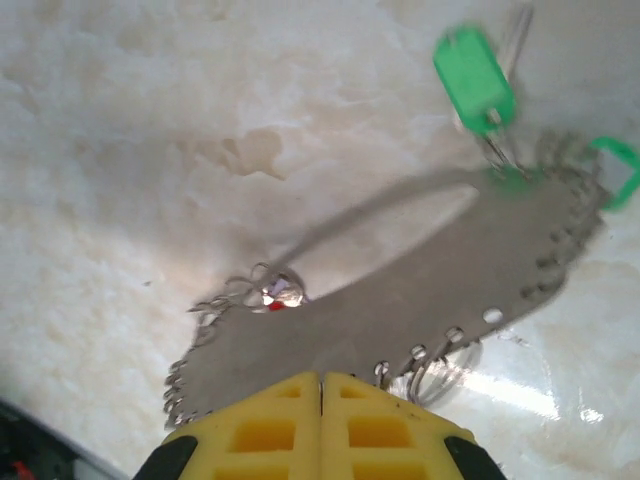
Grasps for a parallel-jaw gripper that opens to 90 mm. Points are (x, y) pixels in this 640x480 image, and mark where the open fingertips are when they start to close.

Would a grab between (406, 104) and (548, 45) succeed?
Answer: Yes

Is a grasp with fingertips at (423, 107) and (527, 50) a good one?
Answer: Yes

